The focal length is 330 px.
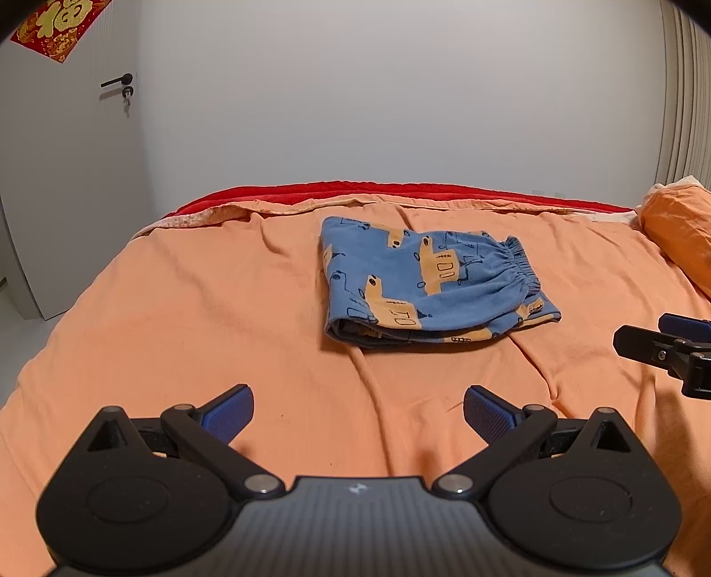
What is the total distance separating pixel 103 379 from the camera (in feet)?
0.712

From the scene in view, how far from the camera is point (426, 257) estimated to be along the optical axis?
34.2 centimetres

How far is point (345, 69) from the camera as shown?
3.791 feet

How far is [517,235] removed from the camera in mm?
471

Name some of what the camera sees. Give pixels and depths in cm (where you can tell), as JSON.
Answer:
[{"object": "blue pants", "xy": [427, 289], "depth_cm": 31.0}, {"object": "orange pillow", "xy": [680, 235]}, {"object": "orange bed", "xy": [187, 320], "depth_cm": 28.7}, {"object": "white door", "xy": [62, 178]}]

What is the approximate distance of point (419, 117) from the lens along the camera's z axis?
51.64 inches

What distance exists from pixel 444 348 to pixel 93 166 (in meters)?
1.617

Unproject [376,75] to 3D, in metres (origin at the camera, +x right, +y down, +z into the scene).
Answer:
(0.060, -1.006, 1.185)

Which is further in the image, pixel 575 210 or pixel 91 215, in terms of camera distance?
pixel 91 215

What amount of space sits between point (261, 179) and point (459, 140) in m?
0.948

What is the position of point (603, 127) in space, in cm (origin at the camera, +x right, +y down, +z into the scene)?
(141.5, -105.3, 134.0)

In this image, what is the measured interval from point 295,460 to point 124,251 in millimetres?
455

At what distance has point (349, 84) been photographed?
47.16 inches

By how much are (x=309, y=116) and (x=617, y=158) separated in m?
1.823

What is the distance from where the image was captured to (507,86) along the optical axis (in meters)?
1.239

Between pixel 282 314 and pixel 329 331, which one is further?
pixel 282 314

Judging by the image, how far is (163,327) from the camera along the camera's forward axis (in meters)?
0.277
